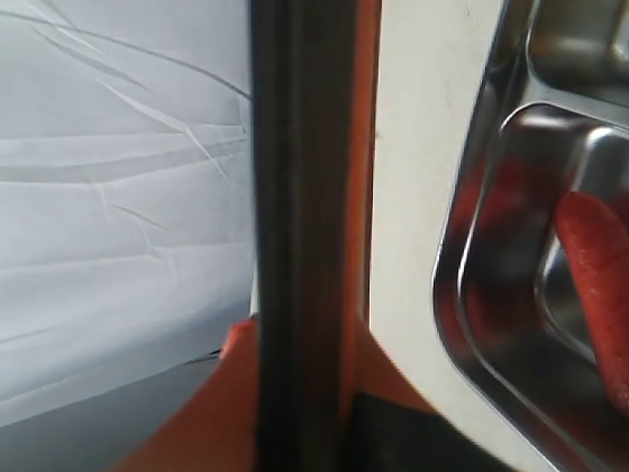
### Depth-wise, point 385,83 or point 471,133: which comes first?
Point 471,133.

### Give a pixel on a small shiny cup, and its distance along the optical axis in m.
No small shiny cup in view.

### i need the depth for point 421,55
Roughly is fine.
About 0.37 m.

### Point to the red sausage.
612,301

